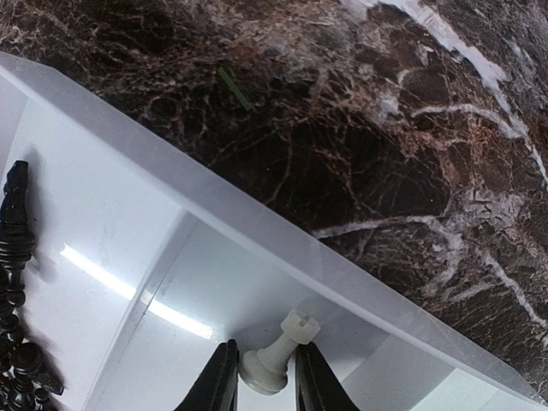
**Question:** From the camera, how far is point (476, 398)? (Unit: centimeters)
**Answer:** 10.2 cm

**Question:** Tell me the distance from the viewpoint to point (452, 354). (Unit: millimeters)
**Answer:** 57 mm

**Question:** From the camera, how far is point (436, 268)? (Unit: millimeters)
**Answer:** 88 mm

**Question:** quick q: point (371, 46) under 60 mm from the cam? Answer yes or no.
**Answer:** no

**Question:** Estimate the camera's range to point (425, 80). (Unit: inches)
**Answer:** 2.9 in

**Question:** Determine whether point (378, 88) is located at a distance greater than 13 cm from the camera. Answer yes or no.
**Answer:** no

